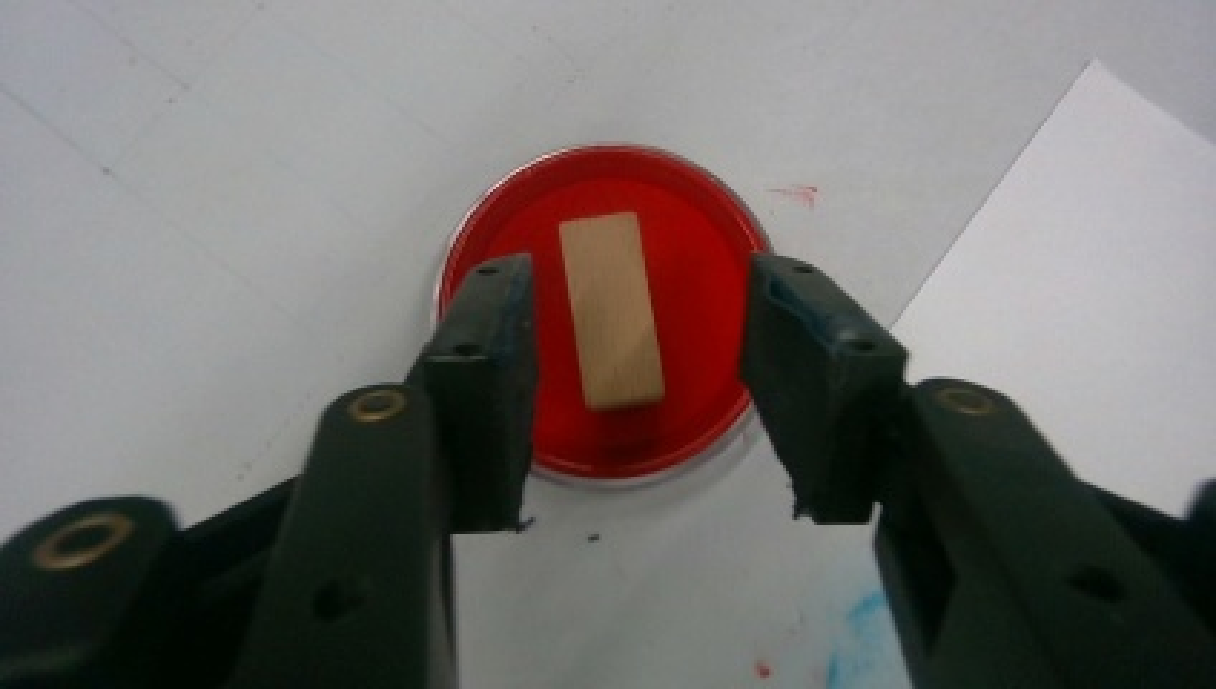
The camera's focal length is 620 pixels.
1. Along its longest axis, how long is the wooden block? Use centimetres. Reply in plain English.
Approximately 4 centimeters.
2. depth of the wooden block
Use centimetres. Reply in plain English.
12 centimeters or so.
